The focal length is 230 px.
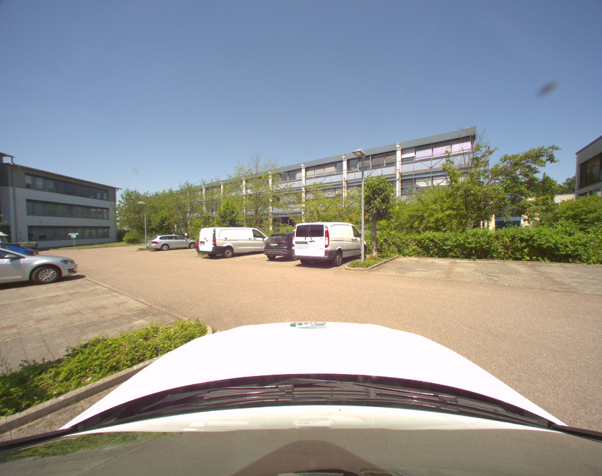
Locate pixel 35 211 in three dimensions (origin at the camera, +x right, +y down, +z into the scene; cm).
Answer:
(-3420, -320, 2854)

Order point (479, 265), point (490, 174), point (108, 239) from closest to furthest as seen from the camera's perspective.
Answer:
point (479, 265) → point (490, 174) → point (108, 239)

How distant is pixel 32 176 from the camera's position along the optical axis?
92.2 ft

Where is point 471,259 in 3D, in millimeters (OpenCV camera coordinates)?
(7664, 1042, 10405)

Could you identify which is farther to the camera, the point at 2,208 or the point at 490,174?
the point at 490,174

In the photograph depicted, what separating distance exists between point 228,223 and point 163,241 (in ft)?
29.3

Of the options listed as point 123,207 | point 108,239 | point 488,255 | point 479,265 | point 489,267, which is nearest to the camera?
point 489,267

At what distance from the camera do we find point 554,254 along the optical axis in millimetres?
9076

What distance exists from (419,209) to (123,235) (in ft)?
160

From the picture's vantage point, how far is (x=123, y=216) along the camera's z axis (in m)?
31.9

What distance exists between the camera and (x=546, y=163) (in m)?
11.1

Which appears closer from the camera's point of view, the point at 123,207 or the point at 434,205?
the point at 434,205

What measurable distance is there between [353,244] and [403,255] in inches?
128

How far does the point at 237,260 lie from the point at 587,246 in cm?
1500

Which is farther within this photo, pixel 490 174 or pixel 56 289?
pixel 490 174

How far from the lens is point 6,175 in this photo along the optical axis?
84.7 ft

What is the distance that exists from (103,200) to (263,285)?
47.2 meters

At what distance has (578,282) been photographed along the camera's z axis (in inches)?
235

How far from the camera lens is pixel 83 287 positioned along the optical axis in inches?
280

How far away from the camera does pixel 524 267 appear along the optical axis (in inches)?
323

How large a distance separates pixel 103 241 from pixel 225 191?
25205 millimetres

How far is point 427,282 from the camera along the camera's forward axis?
21.1 ft

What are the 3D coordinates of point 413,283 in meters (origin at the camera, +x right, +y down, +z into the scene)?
(3.06, 1.30, 6.34)
